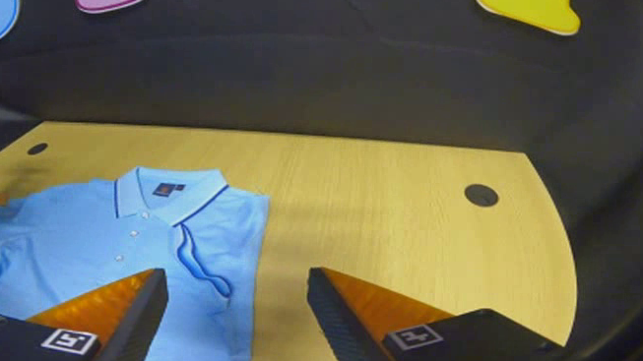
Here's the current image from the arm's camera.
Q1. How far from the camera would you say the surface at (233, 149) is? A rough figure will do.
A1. 20 inches.

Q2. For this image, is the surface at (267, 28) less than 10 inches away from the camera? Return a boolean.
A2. False

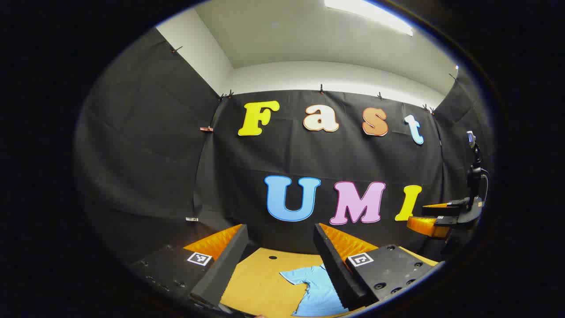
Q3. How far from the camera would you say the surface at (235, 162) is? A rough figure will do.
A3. 37 inches.

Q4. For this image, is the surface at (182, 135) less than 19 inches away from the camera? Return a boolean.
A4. False

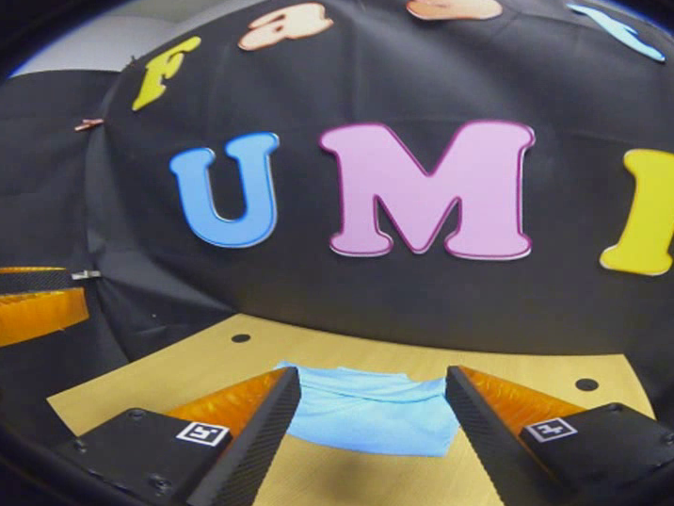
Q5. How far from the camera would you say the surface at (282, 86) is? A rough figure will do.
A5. 16 inches.

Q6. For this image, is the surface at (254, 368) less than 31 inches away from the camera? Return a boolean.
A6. True

